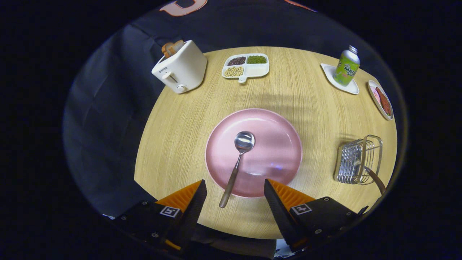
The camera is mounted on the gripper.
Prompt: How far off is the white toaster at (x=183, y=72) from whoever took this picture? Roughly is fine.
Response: The depth is 285 mm.

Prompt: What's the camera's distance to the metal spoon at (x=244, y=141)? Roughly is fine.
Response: Somewhere near 258 mm.

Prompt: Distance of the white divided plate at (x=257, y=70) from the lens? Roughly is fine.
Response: Its depth is about 315 mm.

